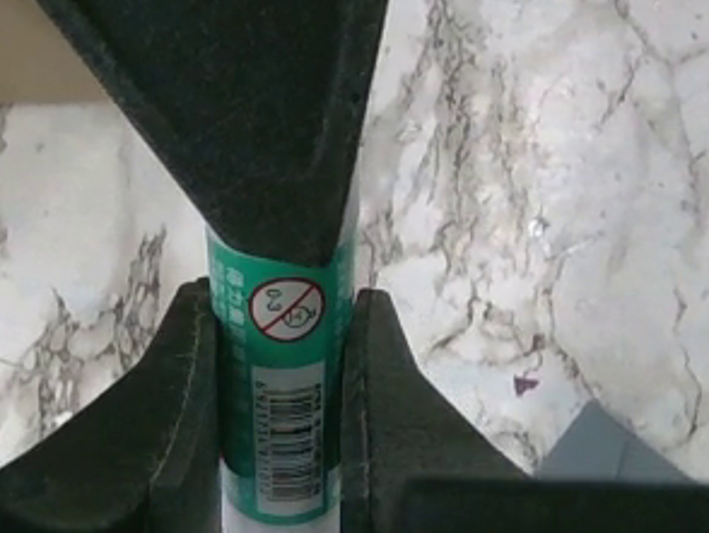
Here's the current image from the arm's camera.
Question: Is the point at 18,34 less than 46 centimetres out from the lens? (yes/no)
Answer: yes

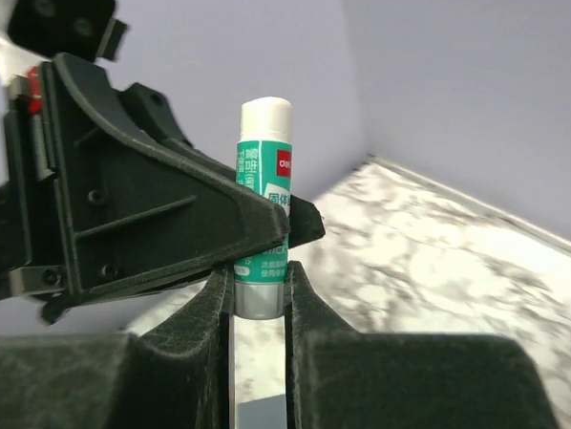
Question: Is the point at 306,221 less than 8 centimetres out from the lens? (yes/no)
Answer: no

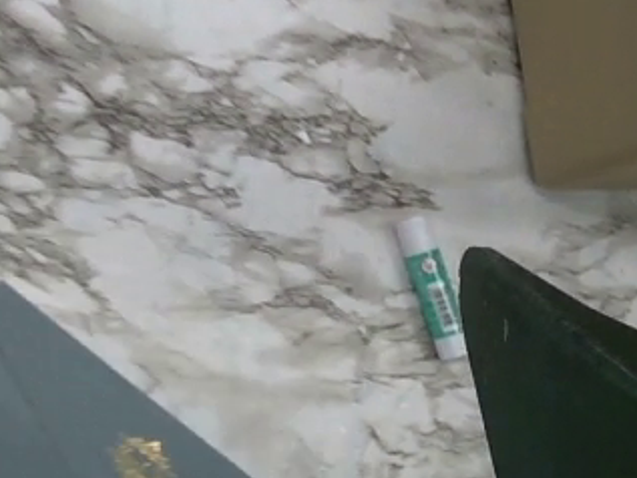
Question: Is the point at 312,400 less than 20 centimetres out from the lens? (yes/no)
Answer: no

